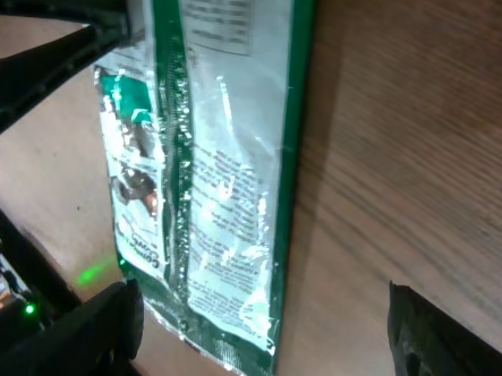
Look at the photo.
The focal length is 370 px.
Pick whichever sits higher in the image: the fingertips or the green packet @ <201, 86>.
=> The green packet @ <201, 86>
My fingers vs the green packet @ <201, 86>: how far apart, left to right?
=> 25 millimetres left
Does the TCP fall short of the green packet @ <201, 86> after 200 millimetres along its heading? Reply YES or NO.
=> NO
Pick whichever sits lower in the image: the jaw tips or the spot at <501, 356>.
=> The spot at <501, 356>
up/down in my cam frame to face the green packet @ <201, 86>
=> Up
